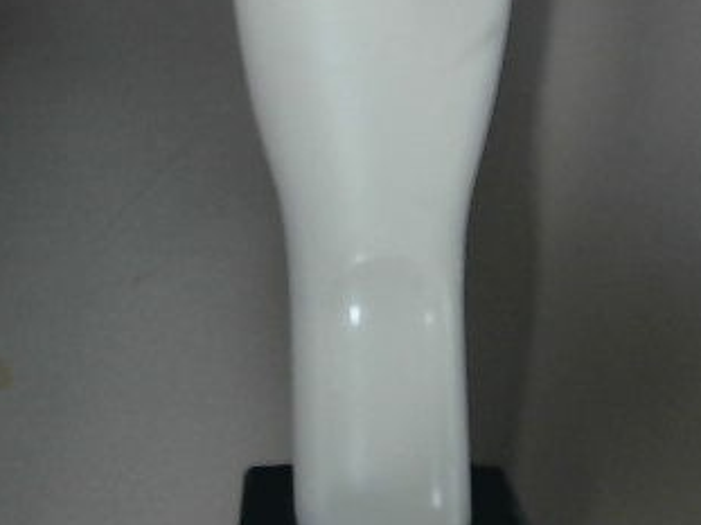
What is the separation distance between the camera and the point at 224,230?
21.1 cm

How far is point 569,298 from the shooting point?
224mm

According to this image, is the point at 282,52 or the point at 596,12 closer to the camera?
the point at 282,52

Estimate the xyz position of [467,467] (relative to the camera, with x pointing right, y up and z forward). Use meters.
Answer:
(0.016, -0.027, 0.145)

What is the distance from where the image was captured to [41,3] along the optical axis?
19.2 cm

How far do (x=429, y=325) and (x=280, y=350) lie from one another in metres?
0.09

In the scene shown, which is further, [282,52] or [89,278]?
[89,278]

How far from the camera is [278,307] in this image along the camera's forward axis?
218 mm

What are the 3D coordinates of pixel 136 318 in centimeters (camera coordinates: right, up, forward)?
(-4.4, -1.2, 21.6)

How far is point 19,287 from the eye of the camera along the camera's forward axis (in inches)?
8.31

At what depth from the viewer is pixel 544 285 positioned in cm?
22.2

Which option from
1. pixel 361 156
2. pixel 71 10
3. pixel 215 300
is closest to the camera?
pixel 361 156

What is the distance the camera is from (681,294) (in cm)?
22.6

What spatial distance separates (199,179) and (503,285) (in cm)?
6.7

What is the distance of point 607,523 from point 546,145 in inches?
3.53

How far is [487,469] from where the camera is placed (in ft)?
0.53

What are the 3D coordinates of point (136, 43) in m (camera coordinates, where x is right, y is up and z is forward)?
(-0.041, 0.042, 0.197)

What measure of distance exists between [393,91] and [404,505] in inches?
2.10

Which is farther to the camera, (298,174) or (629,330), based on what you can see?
(629,330)

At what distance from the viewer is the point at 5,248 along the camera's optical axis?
0.21 meters

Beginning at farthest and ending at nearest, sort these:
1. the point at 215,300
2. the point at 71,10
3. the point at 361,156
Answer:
the point at 215,300
the point at 71,10
the point at 361,156
